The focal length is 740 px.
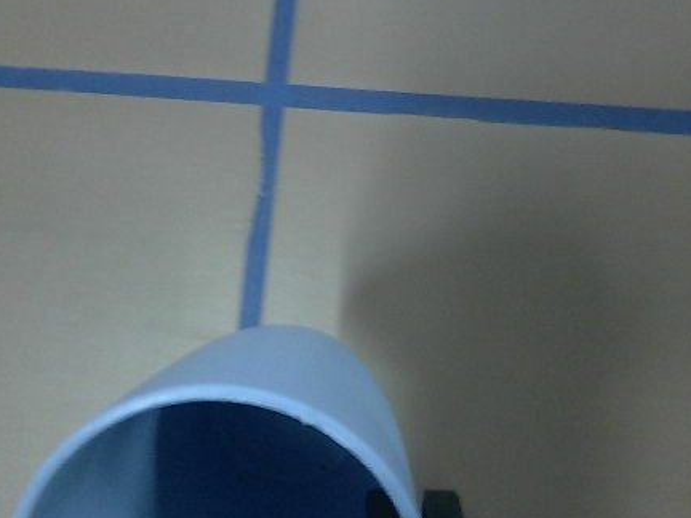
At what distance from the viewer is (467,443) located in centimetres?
30.9

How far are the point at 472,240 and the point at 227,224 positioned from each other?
105 mm

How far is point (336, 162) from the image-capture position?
314 millimetres

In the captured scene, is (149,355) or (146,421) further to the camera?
(149,355)

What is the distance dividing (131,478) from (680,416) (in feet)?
0.71

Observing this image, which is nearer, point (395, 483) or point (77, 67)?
point (395, 483)

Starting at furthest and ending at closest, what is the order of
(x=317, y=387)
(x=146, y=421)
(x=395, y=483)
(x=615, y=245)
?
(x=615, y=245) > (x=146, y=421) > (x=317, y=387) > (x=395, y=483)

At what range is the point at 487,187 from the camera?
0.30 metres

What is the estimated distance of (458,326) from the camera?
1.011 ft

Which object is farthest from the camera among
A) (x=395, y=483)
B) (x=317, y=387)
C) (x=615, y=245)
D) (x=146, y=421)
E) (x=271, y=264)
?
(x=271, y=264)

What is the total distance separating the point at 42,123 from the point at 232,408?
6.70 inches

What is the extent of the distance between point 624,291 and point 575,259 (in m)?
0.02

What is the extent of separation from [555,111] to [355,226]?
0.09m

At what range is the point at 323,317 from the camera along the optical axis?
1.039 feet

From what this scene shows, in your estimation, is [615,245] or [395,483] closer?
[395,483]

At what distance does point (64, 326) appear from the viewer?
0.33 m

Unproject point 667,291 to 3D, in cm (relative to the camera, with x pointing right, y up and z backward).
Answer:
(12.9, -1.3, -29.5)

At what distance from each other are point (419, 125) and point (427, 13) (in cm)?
4.6

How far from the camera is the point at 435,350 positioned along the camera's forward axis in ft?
1.02

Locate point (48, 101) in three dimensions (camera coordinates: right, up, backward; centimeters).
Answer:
(-13.2, 7.0, -33.4)

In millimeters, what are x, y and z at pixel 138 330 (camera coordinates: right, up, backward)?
(-92, -32, -329)

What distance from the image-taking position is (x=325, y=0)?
1.027 feet

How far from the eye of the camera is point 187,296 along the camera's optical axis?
0.33 metres
